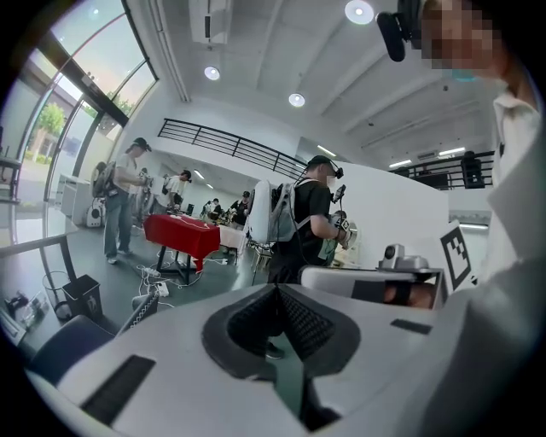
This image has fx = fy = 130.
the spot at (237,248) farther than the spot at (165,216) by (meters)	1.3
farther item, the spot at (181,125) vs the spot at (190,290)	spot at (181,125)
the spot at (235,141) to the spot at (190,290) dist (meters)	4.7
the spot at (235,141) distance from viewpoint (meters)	4.1
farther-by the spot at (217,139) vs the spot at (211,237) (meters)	2.3
